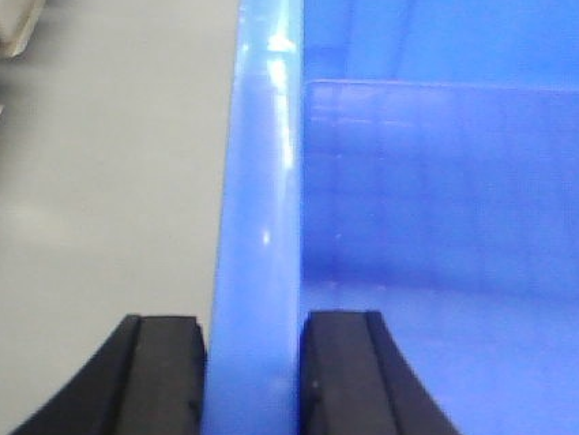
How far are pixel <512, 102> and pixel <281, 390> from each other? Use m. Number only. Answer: 0.274
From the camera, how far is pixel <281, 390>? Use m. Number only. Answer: 0.108
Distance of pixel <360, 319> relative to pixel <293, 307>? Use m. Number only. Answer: 0.015
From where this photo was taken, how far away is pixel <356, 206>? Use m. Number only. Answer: 0.321
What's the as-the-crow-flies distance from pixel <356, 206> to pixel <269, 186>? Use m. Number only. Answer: 0.190
